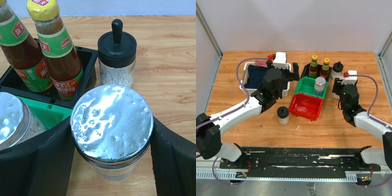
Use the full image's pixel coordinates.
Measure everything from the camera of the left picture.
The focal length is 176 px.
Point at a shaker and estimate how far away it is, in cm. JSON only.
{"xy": [111, 120], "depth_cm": 11.6}
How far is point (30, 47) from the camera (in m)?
0.260
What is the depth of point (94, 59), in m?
0.298
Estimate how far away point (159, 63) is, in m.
0.399
